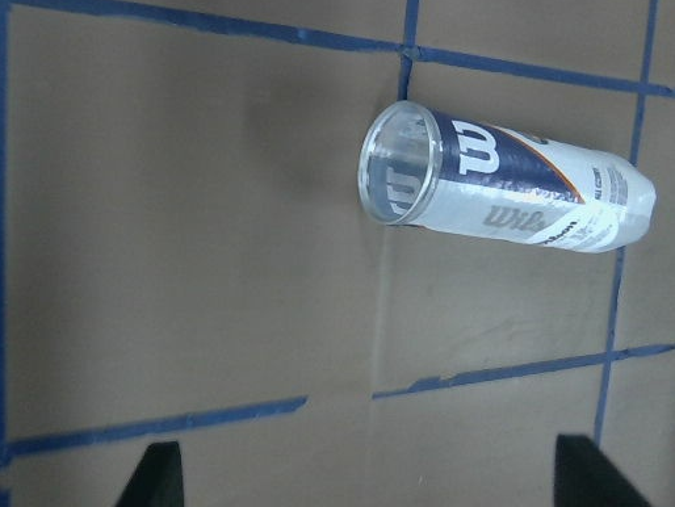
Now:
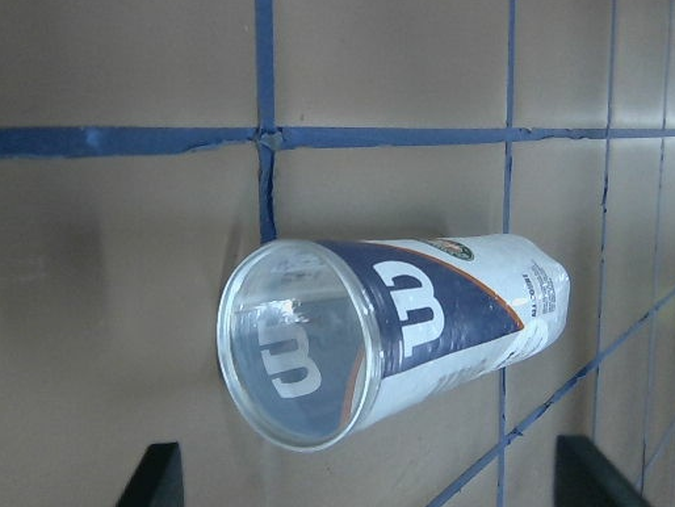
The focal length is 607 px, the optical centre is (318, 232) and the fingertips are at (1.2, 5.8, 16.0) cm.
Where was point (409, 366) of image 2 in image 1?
[462, 181]
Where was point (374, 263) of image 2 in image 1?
[454, 120]
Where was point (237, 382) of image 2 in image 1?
[365, 186]
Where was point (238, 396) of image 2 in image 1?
[364, 194]
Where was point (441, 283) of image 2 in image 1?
[504, 144]
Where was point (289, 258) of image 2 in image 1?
[407, 120]
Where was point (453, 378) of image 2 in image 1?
[508, 216]
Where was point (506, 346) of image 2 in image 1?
[564, 211]
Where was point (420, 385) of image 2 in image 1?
[474, 202]
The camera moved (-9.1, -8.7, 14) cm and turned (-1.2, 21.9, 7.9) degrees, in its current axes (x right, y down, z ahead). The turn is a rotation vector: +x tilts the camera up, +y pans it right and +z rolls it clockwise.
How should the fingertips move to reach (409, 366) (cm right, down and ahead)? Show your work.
Match in image 1: (462, 181)
Lens distortion: small
Without the rotation = (462, 181) rotated by (1.2, -21.9, -7.9) degrees = (218, 166)
Shift in y = 166 - 366 = -200 px
Pixels from centre = 166 - 232 = -66 px
Depth = (focal length * move down - pixels from centre * move ahead) / shift = (607 * (-8.7) - (-66) * 14) / (-200) = (-5280.9 - (-924)) / (-200) = -4356.9 / (-200) = 21.8 cm
Right of the camera = (x - centre x) * depth / focal length = (409 - 318) * 21.8 / 607 = 3.3 cm
Down from the camera = (y - centre y) * depth / focal length = (366 - 232) * 21.8 / 607 = 4.8 cm
Offset = (right, down, depth) - fingertips = (3.3, 4.8, 21.8) - (1.2, 5.8, 16.0) = (2.1, -1.0, 5.8) cm
Between the fingers? no
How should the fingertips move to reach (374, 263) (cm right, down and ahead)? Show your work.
Match in image 1: (454, 120)
Lens distortion: small
Without the rotation = (454, 120) rotated by (1.2, -21.9, -7.9) degrees = (202, 106)
Shift in x = 202 - 374 = -172 px
Pixels from centre = 202 - 318 = -116 px
Depth = (focal length * move right - pixels from centre * move ahead) / shift = (607 * (-9.1) - (-116) * 14) / (-172) = (-5523.7 - (-1624)) / (-172) = -3899.7 / (-172) = 22.7 cm
Right of the camera = (x - centre x) * depth / focal length = (374 - 318) * 22.7 / 607 = 2.1 cm
Down from the camera = (y - centre y) * depth / focal length = (263 - 232) * 22.7 / 607 = 1.2 cm
Offset = (right, down, depth) - fingertips = (2.1, 1.2, 22.7) - (1.2, 5.8, 16.0) = (0.9, -4.6, 6.7) cm
Between the fingers? no
